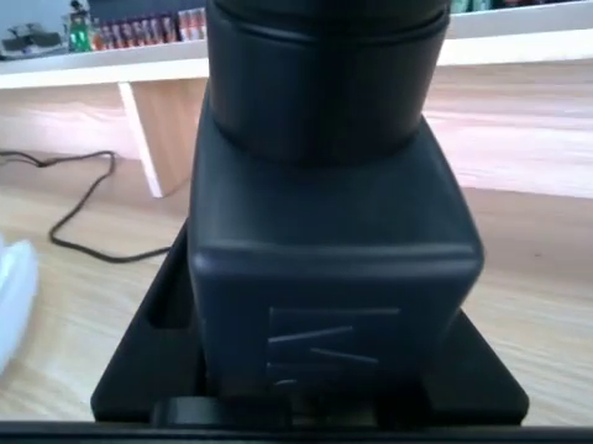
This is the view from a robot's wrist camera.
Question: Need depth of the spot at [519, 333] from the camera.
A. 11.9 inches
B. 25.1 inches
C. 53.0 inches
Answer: A

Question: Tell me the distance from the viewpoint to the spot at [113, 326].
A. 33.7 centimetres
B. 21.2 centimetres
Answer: A

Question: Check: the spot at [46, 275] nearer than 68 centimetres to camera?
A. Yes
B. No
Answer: A

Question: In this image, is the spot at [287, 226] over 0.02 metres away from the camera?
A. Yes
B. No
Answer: A

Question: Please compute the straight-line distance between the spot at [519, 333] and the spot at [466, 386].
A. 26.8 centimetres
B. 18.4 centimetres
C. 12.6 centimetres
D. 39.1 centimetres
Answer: A

